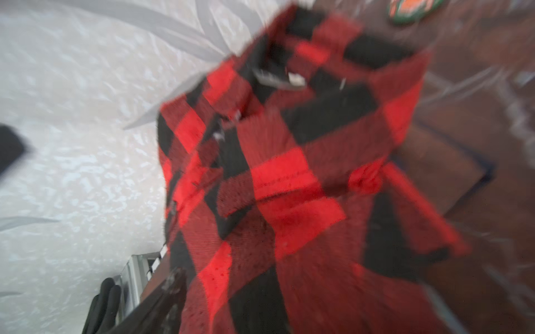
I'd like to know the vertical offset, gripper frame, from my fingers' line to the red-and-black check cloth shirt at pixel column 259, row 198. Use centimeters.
up 2.5 cm
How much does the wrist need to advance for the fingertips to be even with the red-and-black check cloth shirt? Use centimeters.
2.7 cm
